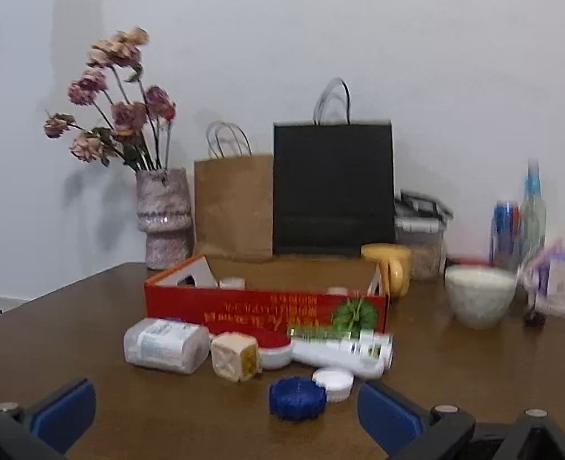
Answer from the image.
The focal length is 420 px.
Question: In terms of distance to the camera, which is greater: the beige cube at pixel (x=236, y=357) or point (x=291, y=50)? Answer in a sentence.
Answer: Of the beige cube at pixel (x=236, y=357) and point (x=291, y=50), the camera is farther from point (x=291, y=50).

Question: Length of the straight line joining point (x=532, y=431) and the red cardboard box at pixel (x=267, y=312)? Answer in cm. Answer in a sentence.
Answer: The vector from point (x=532, y=431) to the red cardboard box at pixel (x=267, y=312) has a length of 46.8 cm.

Question: I'm wondering how far the white bowl at pixel (x=479, y=295) is from point (x=53, y=250). Answer in cm. Answer in a sentence.
Answer: Measured in 3D, the distance from point (x=53, y=250) to the white bowl at pixel (x=479, y=295) is 119.0 cm.

Question: What depth would a depth sensor at the camera report for the white bowl at pixel (x=479, y=295)? Answer in cm. Answer in a sentence.
Answer: Looking through the camera, the white bowl at pixel (x=479, y=295) is about 55.4 cm away.

Question: How far from the camera would you say the white tube at pixel (x=344, y=357) is? Answer in cm. Answer in a sentence.
Answer: The white tube at pixel (x=344, y=357) sits 43.6 cm from the camera.

Question: If you stretched a string from the white tube at pixel (x=344, y=357) straight to the beige cube at pixel (x=236, y=357), how long would it be? Answer in cm. Answer in a sentence.
Answer: distance from the white tube at pixel (x=344, y=357) to the beige cube at pixel (x=236, y=357) is roughly 11.8 cm

Question: Is the distance from the camera to the blue ridged cap at pixel (x=297, y=399) smaller than the distance from the camera to the red cardboard box at pixel (x=267, y=312)? Write 1 for yes and 0 for no.
Answer: 1

